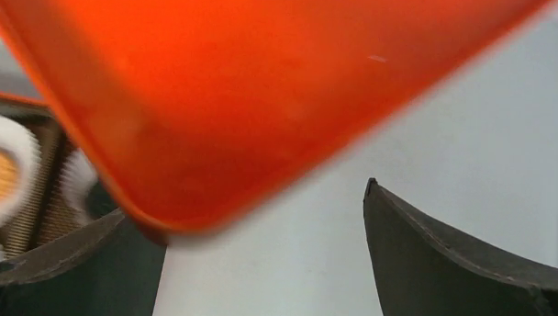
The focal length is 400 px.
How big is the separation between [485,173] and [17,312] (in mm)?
540

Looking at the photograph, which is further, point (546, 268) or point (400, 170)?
point (400, 170)

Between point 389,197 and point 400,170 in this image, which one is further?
point 400,170

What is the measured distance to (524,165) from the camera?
526 millimetres

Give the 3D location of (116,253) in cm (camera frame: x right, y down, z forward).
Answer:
(-3.9, 2.3, 9.3)

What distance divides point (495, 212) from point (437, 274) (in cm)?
47.3

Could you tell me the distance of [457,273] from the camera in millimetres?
77

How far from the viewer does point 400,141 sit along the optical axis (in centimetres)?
48.4

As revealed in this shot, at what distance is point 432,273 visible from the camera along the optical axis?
3.48 inches

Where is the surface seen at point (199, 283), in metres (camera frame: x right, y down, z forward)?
(-0.077, 0.120, 0.382)

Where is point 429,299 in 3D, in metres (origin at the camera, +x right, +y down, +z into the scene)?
(0.034, 0.032, 0.090)

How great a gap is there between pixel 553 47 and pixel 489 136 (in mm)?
215

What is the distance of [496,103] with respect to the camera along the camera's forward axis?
54.1 centimetres

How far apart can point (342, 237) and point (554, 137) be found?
1.169 feet

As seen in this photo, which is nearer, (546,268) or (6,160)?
(546,268)

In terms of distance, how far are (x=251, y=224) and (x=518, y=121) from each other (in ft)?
1.31

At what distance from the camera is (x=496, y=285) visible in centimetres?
6.4

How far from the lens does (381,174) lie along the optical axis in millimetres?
465

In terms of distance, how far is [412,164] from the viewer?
480mm

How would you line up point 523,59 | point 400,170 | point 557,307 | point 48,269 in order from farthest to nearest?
point 523,59 → point 400,170 → point 48,269 → point 557,307

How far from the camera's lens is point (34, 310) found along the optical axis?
0.201 feet

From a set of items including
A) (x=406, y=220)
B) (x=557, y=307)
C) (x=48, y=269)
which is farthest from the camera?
(x=406, y=220)

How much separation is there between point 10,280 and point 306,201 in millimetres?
377
